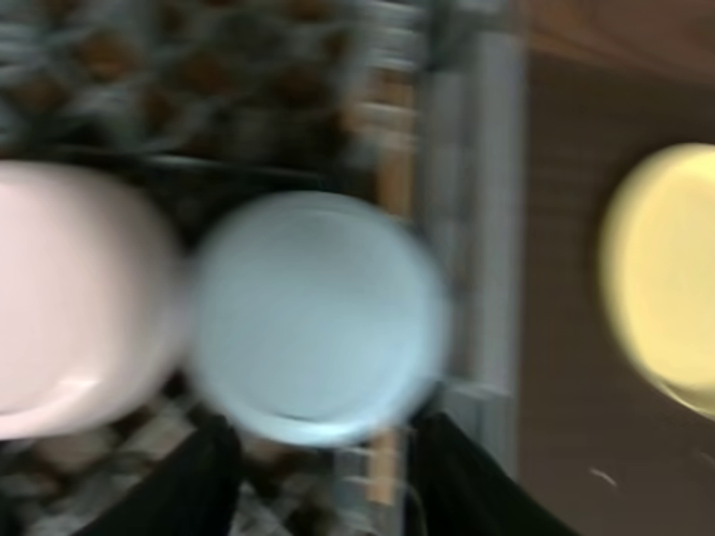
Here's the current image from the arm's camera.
### How far away does the spot at [160, 161] sit from the point where this was shot, in cm? Roughly is fine. Use a full sentence.
The distance from the camera to the spot at [160, 161] is 25 cm.

### Depth estimate for the spot at [607, 313], please. Give it in cm. Roughly is fine. Use a full sentence.
Seen from the camera, the spot at [607, 313] lies at a depth of 34 cm.

### If I'm looking through this camera, how far away is the spot at [242, 235], in cm? Roughly is fine. Use a full sentence.
Relative to the camera, the spot at [242, 235] sits at a depth of 18 cm.

### Less than 50 cm from the camera: is that where the spot at [699, 338] is? (Y/N)
Y

### For this photo, is the spot at [46, 291] or the spot at [180, 215] closer to the camera? Use a full sentence.
In this photo, of the spot at [46, 291] and the spot at [180, 215], the one closer to the camera is the spot at [46, 291].

